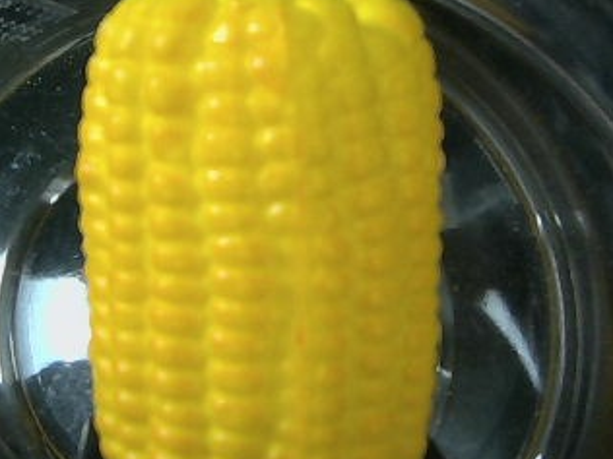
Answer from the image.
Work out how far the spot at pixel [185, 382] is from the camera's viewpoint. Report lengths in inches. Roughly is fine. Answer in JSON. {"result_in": 5}
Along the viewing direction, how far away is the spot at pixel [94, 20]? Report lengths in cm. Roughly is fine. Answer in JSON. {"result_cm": 21}
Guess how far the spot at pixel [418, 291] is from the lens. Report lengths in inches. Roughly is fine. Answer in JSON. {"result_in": 5}
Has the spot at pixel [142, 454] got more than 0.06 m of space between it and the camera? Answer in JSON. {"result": true}
